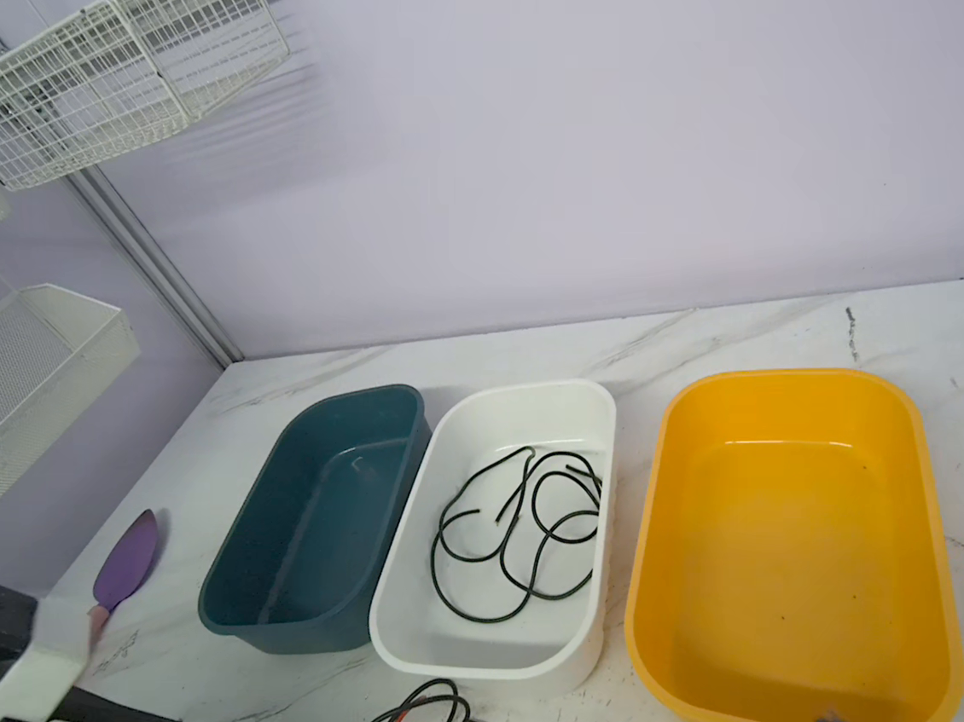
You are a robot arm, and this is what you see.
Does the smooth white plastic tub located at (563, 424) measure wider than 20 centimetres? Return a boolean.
false
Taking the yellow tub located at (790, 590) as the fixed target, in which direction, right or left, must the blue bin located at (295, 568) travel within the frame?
right
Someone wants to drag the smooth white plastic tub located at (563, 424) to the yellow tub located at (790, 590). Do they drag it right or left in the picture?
right
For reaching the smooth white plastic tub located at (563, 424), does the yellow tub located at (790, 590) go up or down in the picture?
up
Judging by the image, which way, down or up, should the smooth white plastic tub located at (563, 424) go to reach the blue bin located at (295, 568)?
down
